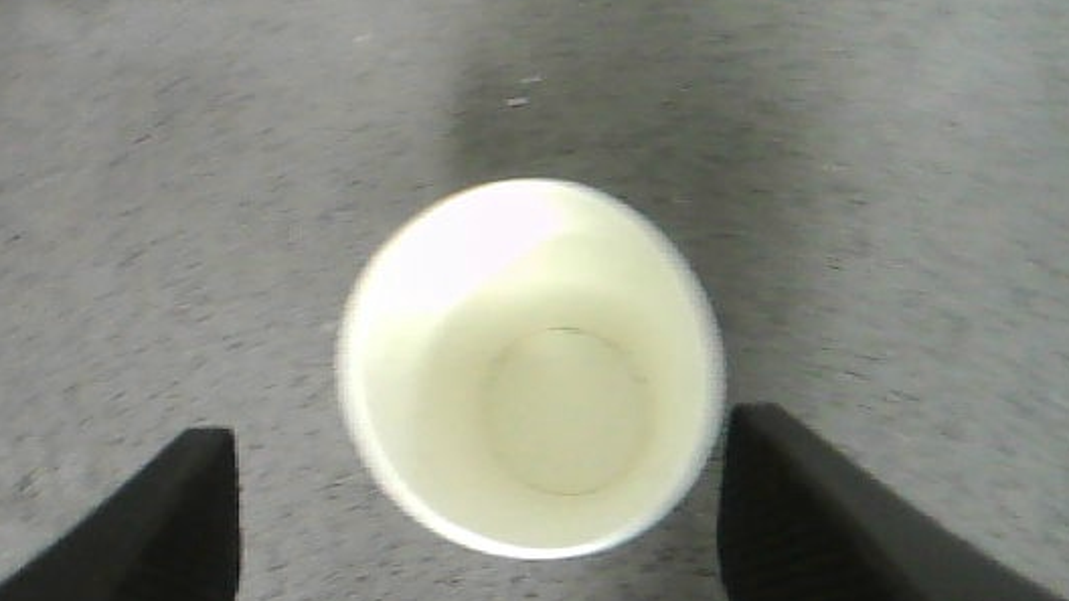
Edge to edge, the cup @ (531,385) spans 9.2 cm.
